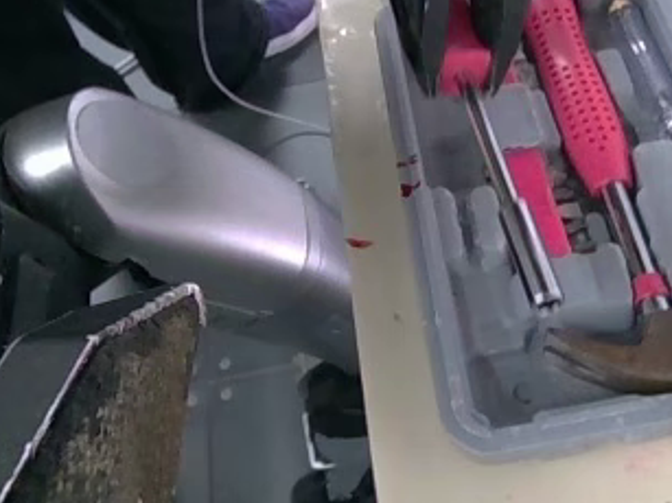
The camera is separated from the surface at (493, 401) by 254 millimeters.
The open tool case seen at (469, 368) appears at a camera distance of 260 millimeters.
Between the surface at (263, 326) and the surface at (585, 475), the one that comes first in depth is the surface at (585, 475).
The surface at (49, 499) sits 64 millimeters from the camera.
Of the pair the surface at (344, 47) and the surface at (128, 270), the one farther out is the surface at (128, 270).
The distance of the surface at (585, 475) from the open tool case seen at (469, 368) is about 47 millimeters.
The surface at (71, 285) is at a depth of 405 millimeters.
